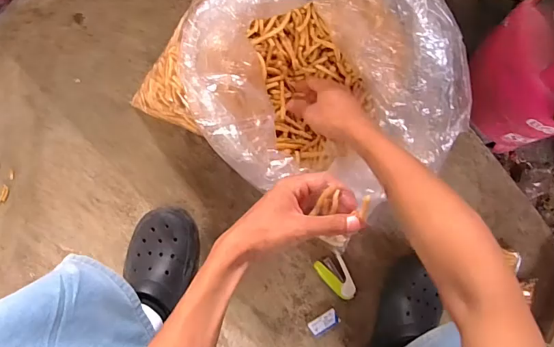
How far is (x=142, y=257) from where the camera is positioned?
63.8 cm

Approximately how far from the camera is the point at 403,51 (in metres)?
0.523

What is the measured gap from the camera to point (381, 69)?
0.549 m

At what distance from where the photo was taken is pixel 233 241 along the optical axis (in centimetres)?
40.1

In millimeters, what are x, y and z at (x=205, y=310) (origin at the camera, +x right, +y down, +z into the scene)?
(-65, 131, 381)

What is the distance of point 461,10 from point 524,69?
0.261m

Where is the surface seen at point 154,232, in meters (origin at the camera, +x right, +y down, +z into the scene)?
(-0.194, 0.096, 0.645)

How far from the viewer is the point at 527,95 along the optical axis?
569 mm

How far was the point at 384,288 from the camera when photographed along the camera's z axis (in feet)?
2.325

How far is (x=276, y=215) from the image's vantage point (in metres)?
0.413

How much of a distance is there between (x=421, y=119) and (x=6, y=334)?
54.3 cm

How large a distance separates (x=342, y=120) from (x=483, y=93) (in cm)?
37.3

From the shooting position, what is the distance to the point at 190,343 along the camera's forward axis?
0.363 m

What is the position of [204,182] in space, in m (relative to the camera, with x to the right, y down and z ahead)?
(-0.130, 0.017, 0.748)

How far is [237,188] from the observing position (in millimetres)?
761
